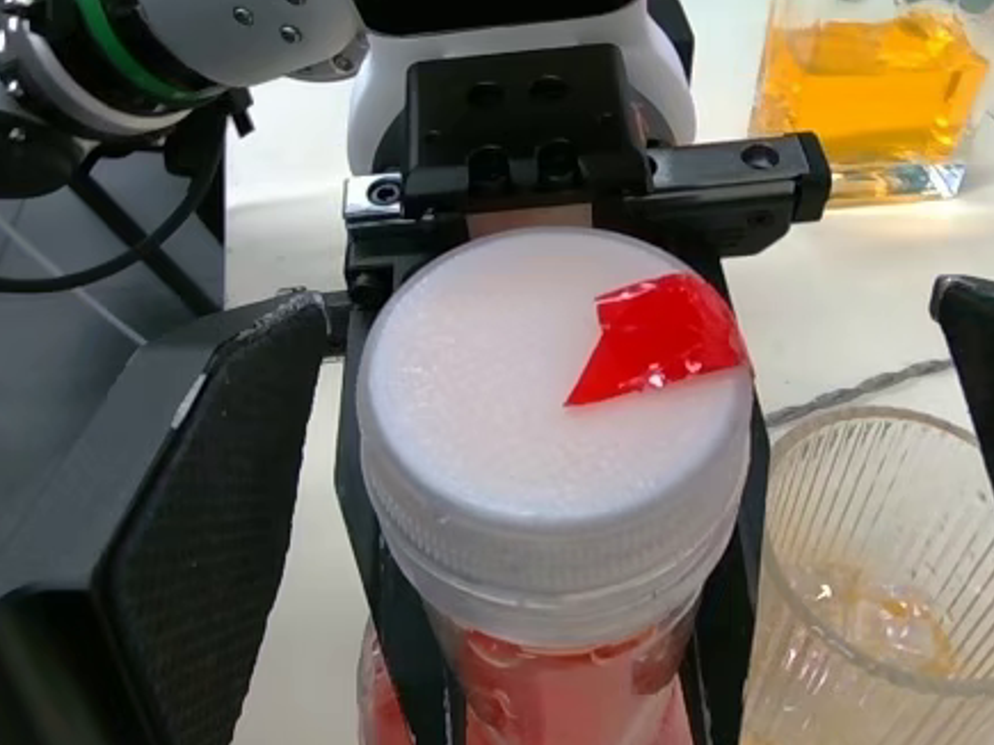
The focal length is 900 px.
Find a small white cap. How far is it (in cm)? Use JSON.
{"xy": [549, 524], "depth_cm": 7.6}
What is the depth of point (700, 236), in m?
0.14
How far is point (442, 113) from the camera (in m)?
0.13
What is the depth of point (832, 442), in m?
0.21
